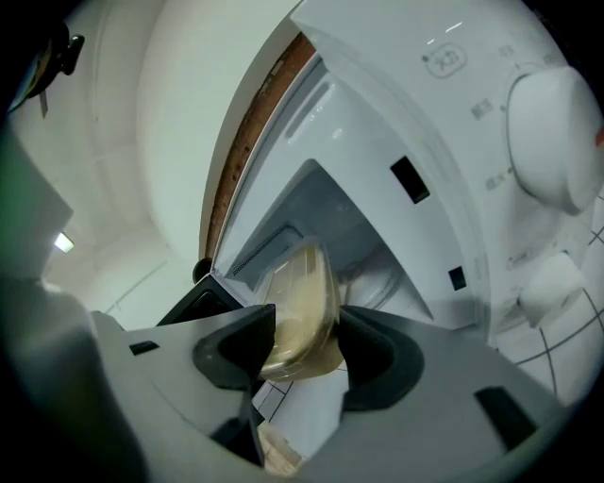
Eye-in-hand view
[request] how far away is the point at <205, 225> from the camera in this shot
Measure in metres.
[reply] 1.010 metres
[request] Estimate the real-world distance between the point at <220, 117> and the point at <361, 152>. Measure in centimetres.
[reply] 63.7 centimetres
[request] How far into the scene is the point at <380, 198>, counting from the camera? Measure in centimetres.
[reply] 6.9 centimetres
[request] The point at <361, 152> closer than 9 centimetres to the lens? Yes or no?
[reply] yes
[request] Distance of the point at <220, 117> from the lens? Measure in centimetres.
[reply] 39.4 centimetres
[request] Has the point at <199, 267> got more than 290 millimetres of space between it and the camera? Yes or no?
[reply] yes
